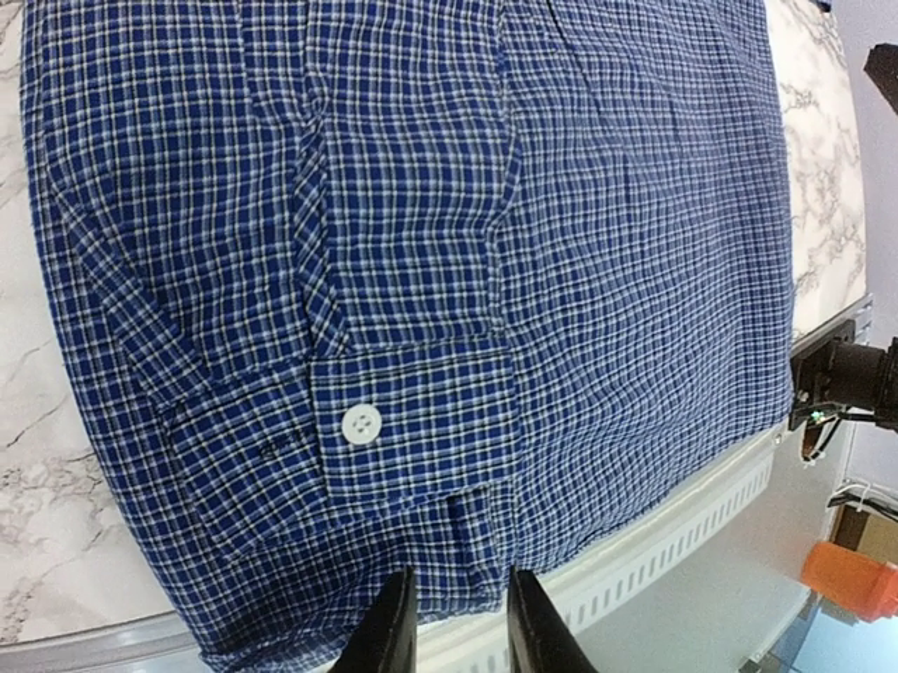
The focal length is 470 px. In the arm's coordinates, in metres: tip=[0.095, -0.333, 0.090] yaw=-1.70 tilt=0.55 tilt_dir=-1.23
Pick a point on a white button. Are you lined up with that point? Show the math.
White button: pixel (362, 421)
Spot straight below the gripper: (373, 484)
Offset right in the picture ≈ -0.001 m
Offset up in the picture ≈ 0.022 m
Picture right, in the arm's axes = (cos(yaw), sin(yaw)) = (cos(-1.70), sin(-1.70)) = (-0.129, -0.992)
Picture up, in the arm's axes = (-sin(yaw), cos(yaw)) = (0.992, -0.129)
Move = offset right · picture right + offset up · picture up = -0.001 · (-0.129, -0.992) + 0.022 · (0.992, -0.129) = (0.022, -0.002) m
Target = tip + move = (0.095, -0.333) + (0.022, -0.002) = (0.117, -0.335) m
Distance to move = √(0.022² + (-0.002)²) = 0.022 m
Lined up (within 0.02 m)? 0.022 ≥ 0.02, so no
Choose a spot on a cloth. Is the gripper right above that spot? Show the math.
Cloth: pixel (484, 220)
Spot straight below the gripper: (373, 484)
Offset right in the picture ≈ 0.044 m
Offset up in the picture ≈ 0.080 m
Picture right, in the arm's axes = (cos(yaw), sin(yaw)) = (cos(-1.70), sin(-1.70)) = (-0.129, -0.992)
Picture up, in the arm's axes = (-sin(yaw), cos(yaw)) = (0.992, -0.129)
Move = offset right · picture right + offset up · picture up = 0.044 · (-0.129, -0.992) + 0.080 · (0.992, -0.129) = (0.074, -0.054) m
Target = tip + move = (0.095, -0.333) + (0.074, -0.054) = (0.169, -0.387) m
Distance to move = √(0.074² + (-0.054)²) = 0.092 m
Lined up (within 0.02 m)? 0.092 ≥ 0.02, so no
